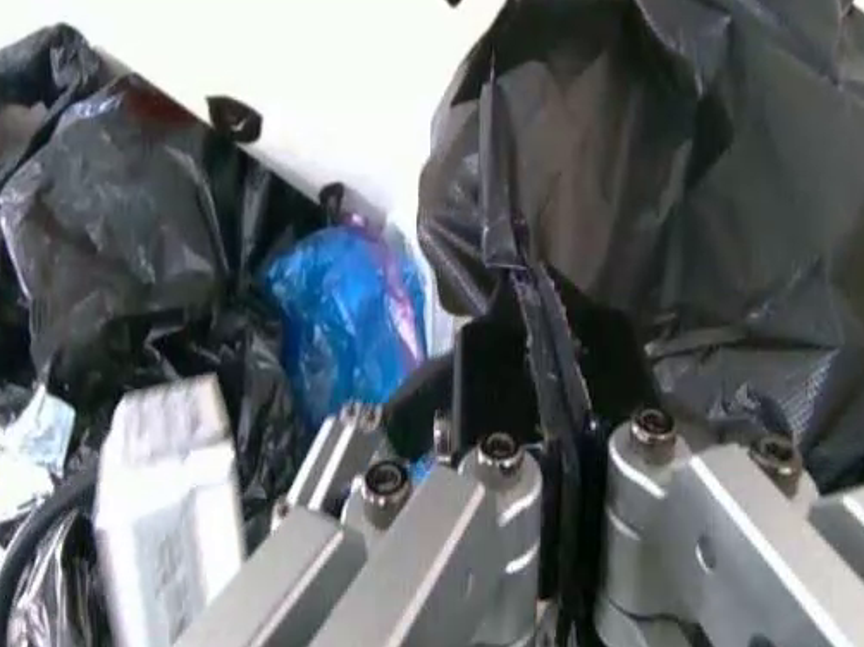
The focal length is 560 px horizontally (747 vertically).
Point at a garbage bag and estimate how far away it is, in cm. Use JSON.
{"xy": [346, 291], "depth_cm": 61.4}
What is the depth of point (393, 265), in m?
0.634
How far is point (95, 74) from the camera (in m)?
0.787
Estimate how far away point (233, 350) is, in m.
0.587
